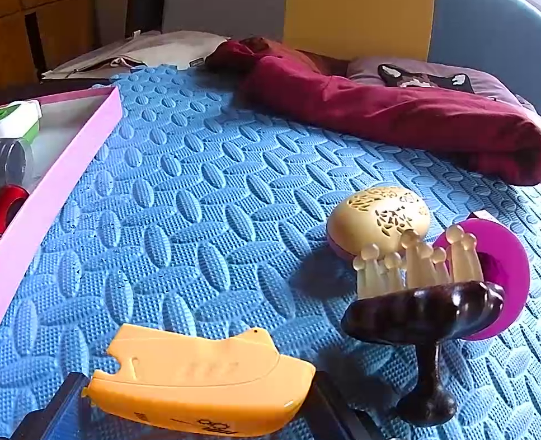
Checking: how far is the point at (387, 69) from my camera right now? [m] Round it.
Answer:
0.68 metres
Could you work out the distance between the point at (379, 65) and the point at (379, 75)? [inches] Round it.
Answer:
2 inches
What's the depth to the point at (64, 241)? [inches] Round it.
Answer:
6 inches
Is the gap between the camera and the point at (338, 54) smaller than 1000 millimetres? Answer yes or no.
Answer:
Yes
